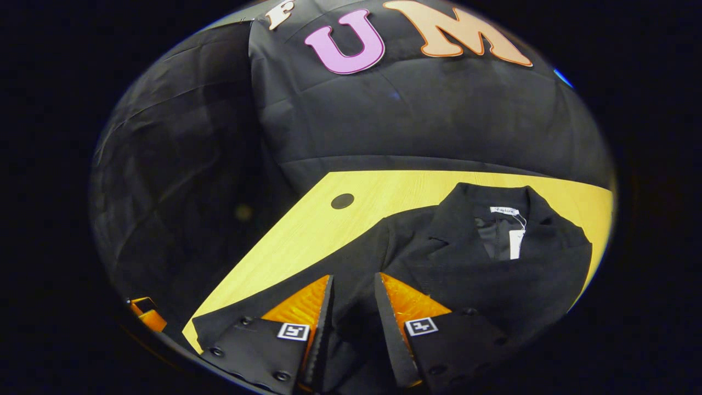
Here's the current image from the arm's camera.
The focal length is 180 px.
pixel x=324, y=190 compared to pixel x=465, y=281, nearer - Pixel x=465, y=281
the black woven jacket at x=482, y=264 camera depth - 171 mm
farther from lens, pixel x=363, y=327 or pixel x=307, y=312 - Pixel x=363, y=327
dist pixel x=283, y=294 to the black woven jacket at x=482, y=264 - 264 mm
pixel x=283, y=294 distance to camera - 213 mm
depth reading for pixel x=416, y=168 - 540 mm
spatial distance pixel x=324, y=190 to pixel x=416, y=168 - 313 mm
